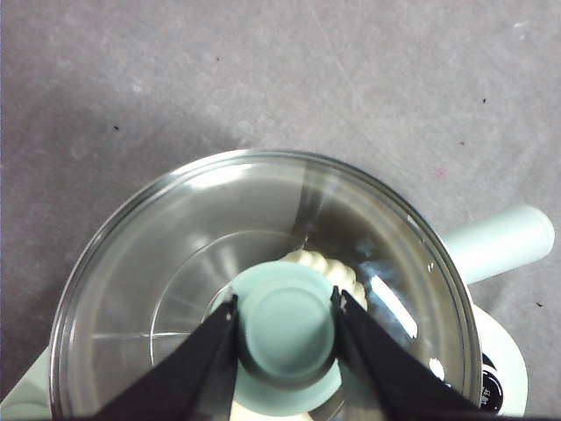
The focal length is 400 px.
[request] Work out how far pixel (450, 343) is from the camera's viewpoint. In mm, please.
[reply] ~161 mm.
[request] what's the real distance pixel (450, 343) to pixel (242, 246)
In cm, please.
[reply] ~10.3 cm.
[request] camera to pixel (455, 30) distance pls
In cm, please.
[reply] ~39.0 cm.
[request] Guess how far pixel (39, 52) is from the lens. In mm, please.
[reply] ~325 mm.
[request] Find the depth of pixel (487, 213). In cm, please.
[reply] ~34.3 cm.
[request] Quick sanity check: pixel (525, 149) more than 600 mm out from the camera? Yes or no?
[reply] No.
